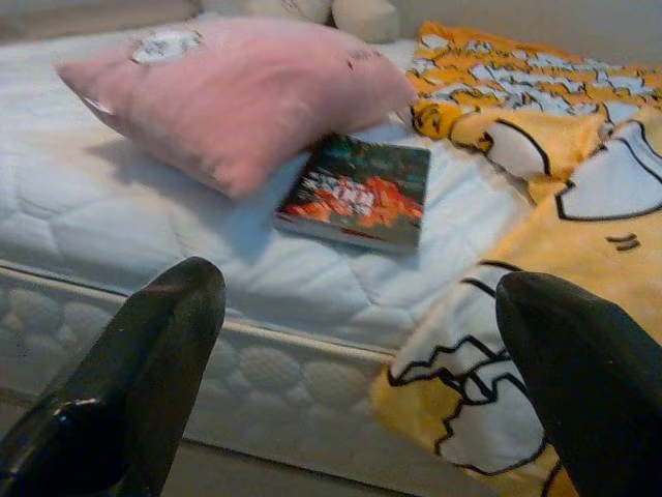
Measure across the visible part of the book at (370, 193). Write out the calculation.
Real size ≈ 13.6 cm
Opposite edges: (297, 182), (423, 202)
Size in the image = √((423 − 297)² + (202 − 182)²) = 128 px
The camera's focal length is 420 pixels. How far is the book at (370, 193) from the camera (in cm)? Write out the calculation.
Depth = focal length × real size ÷ size in the image = 420 × 13.6 ÷ 128 = 44.6 cm
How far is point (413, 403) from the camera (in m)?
0.37
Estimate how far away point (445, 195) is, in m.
0.47
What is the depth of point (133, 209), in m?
0.43
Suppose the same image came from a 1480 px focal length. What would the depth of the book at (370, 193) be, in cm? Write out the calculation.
Depth = focal length × real size ÷ size in the image = 1480 × 13.6 ÷ 128 = 157.2 cm
